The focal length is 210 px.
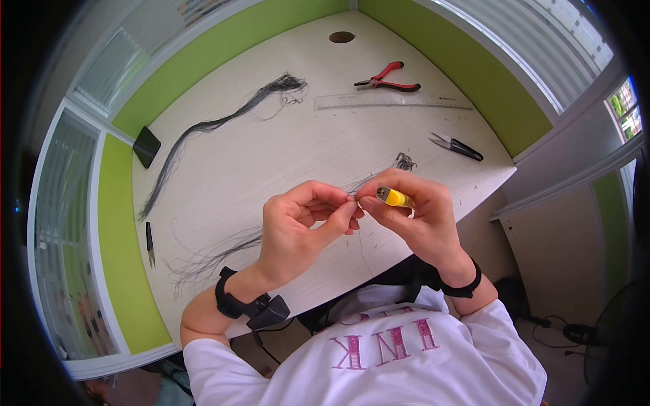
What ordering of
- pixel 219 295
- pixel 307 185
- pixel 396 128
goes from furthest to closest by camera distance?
pixel 396 128 > pixel 219 295 > pixel 307 185

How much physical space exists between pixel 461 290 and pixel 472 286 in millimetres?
16

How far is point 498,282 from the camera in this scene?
104.3 centimetres

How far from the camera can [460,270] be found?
0.594 ft

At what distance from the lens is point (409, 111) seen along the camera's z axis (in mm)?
323

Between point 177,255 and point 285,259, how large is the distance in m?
0.297

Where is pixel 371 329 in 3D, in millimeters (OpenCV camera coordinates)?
(49, 173, 235)

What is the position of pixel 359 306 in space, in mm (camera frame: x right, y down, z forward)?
(48, 207, 362)

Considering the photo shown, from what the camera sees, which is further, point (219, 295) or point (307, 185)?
point (219, 295)

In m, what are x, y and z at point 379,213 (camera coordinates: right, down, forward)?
(0.038, 0.012, 0.174)

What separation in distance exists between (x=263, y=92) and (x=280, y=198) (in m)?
0.297

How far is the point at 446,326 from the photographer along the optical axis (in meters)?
0.199

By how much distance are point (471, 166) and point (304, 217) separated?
11.11 inches

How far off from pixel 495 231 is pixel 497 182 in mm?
993

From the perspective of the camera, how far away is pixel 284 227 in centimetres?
17.4

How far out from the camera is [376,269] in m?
0.273

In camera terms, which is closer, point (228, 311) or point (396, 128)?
point (228, 311)

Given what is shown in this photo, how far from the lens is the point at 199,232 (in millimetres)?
312

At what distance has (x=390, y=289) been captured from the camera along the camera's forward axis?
0.400 m

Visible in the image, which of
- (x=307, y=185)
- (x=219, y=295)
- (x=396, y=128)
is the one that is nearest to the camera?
(x=307, y=185)

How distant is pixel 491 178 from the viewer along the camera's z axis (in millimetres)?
284

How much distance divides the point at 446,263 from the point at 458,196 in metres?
0.155
